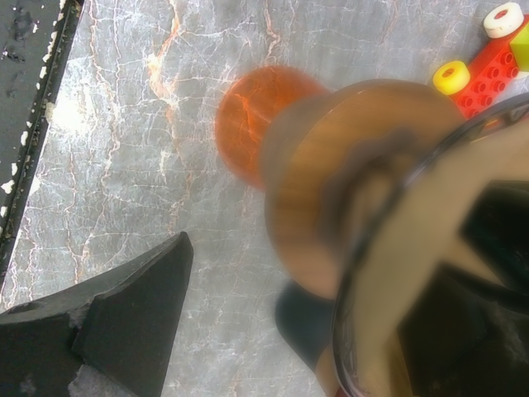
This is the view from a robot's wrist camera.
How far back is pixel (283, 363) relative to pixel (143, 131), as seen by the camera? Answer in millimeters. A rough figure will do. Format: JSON {"estimate_mm": 134}
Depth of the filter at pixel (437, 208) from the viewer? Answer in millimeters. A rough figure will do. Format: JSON {"estimate_mm": 74}
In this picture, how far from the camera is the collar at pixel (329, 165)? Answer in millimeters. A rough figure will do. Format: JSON {"estimate_mm": 132}
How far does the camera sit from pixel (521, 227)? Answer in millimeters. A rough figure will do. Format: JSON {"estimate_mm": 90}
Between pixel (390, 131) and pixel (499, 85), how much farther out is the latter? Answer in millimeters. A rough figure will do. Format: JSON {"estimate_mm": 155}
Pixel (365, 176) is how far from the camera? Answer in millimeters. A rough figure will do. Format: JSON {"estimate_mm": 131}
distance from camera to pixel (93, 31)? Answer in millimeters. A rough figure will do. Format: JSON {"estimate_mm": 214}
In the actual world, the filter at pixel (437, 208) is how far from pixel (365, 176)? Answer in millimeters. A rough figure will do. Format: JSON {"estimate_mm": 58}
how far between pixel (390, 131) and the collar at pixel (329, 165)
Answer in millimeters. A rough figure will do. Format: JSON {"estimate_mm": 27}
